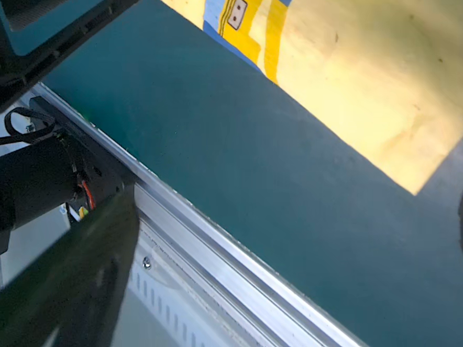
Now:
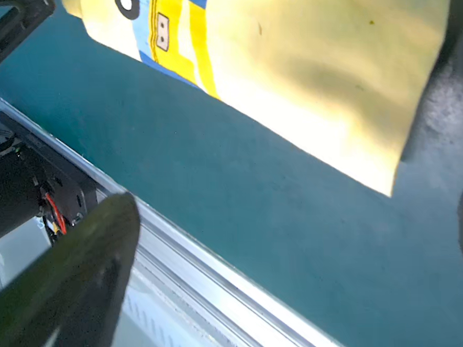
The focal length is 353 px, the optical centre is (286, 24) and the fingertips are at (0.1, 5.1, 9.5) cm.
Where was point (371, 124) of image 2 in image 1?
[418, 137]
